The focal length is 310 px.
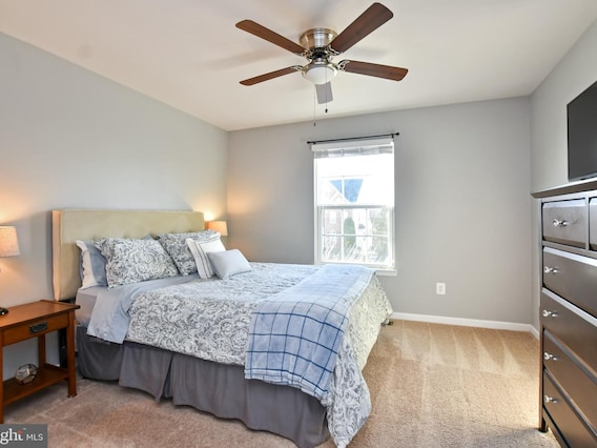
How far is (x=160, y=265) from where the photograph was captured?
9.03ft

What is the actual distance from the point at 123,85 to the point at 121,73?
0.28 m

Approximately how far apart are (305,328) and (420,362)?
59.2 inches

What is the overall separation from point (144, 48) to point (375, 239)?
2.99 m

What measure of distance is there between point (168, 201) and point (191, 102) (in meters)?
1.14

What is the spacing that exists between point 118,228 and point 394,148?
10.1 feet

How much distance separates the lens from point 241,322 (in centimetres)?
185

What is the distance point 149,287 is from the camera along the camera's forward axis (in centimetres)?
238

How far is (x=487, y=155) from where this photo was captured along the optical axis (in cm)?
337

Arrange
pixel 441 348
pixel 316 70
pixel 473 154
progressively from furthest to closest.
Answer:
pixel 473 154 > pixel 441 348 > pixel 316 70

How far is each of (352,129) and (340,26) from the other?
6.18ft

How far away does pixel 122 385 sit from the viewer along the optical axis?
7.34 ft

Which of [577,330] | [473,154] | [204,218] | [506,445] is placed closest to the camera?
[577,330]

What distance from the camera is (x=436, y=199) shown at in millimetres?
3559

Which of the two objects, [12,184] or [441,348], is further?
[441,348]

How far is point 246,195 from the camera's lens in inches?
179

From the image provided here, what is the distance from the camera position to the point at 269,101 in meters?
3.43

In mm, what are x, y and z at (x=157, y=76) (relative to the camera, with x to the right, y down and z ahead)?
(-1279, -1344, 2879)

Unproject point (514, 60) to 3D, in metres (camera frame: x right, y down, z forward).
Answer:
(1.79, -1.35, 2.49)

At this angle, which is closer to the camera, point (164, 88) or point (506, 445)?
point (506, 445)

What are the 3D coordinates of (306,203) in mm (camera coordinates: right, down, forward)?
(115, -278, 4190)

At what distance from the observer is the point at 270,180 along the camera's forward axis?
4391mm

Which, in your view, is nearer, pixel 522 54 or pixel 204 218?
pixel 522 54
